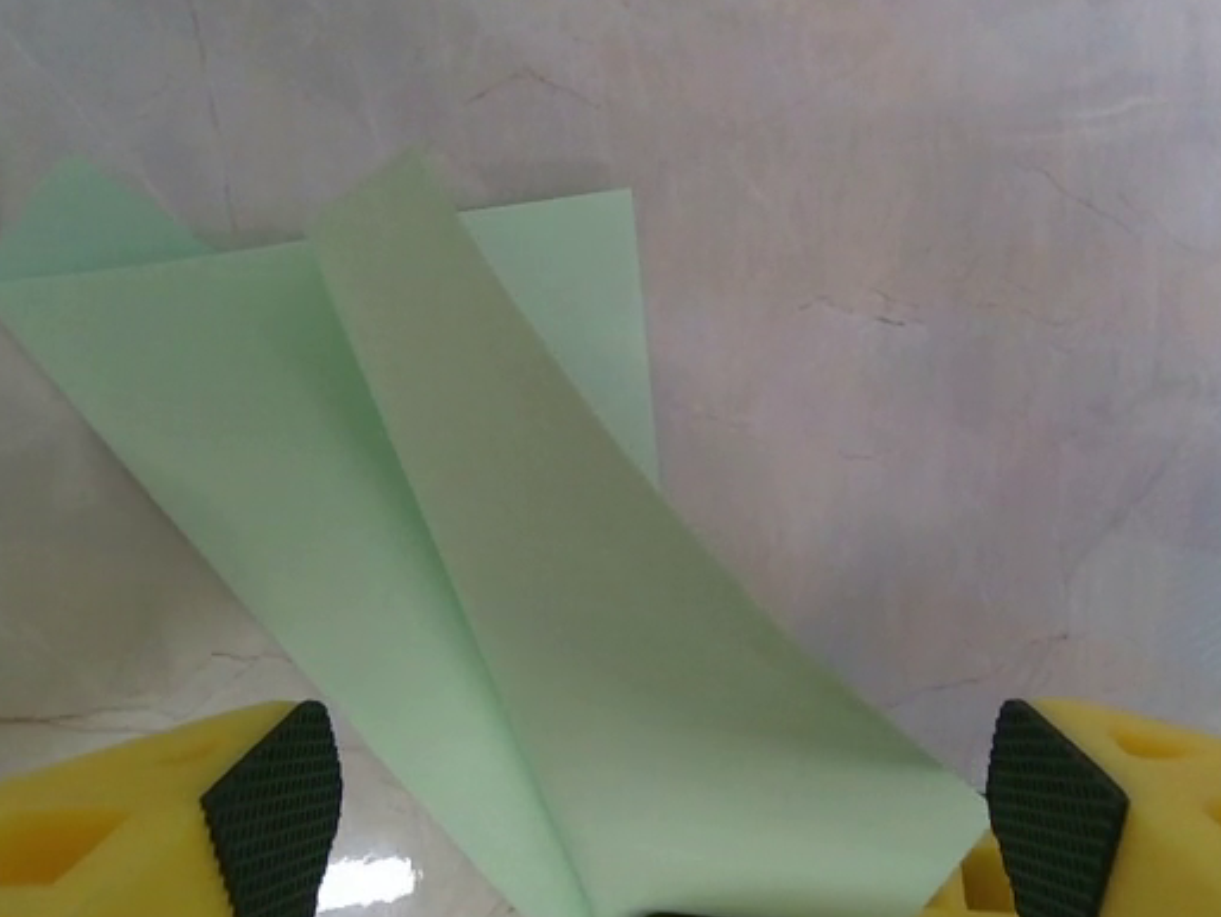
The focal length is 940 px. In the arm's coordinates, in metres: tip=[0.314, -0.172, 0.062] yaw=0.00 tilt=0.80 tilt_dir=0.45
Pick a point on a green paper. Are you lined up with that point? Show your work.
Green paper: at (853, 837)
Where the gripper would land if it went straight down: (427, 623)
Offset right in the picture: about 0.038 m
Offset up in the picture: about -0.028 m
Picture right, in the arm's axes = (cos(yaw), sin(yaw)) = (cos(0.00), sin(0.00)) = (1.000, 0.000)
Picture up, in the arm's axes = (-sin(yaw), cos(yaw)) = (0.000, 1.000)
Move = offset right * picture right + offset up * picture up = 0.038 * (1.000, 0.000) + (-0.028) * (0.000, 1.000) = (0.038, -0.028) m
Goal = tip + move = (0.314, -0.172) + (0.038, -0.028) = (0.352, -0.200) m
Length of the move = sqrt(0.038^2 + (-0.028)^2) = 0.047 m
Lined up (within 0.02 m)? 0.047 >= 0.02, so no
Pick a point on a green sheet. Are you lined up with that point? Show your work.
Green sheet: at (633, 749)
Where the gripper would land if it went straight down: (427, 623)
Offset right in the picture: about 0.019 m
Offset up in the picture: about -0.018 m
Picture right, in the arm's axes = (cos(yaw), sin(yaw)) = (cos(0.00), sin(0.00)) = (1.000, 0.000)
Picture up, in the arm's axes = (-sin(yaw), cos(yaw)) = (0.000, 1.000)
Move = offset right * picture right + offset up * picture up = 0.019 * (1.000, 0.000) + (-0.018) * (0.000, 1.000) = (0.019, -0.018) m
Goal = tip + move = (0.314, -0.172) + (0.019, -0.018) = (0.333, -0.190) m
Length of the move = sqrt(0.019^2 + (-0.018)^2) = 0.026 m
Lined up (within 0.02 m)? 0.026 >= 0.02, so no
